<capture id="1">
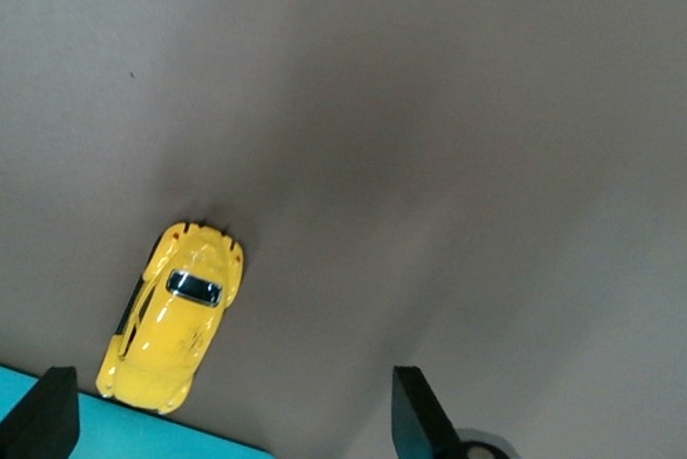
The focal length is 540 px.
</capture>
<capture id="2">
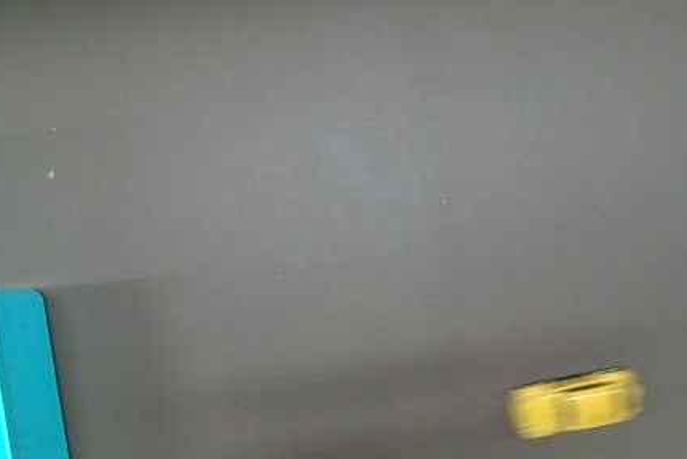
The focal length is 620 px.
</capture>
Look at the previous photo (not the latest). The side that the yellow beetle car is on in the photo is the left.
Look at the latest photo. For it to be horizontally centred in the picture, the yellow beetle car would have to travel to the left.
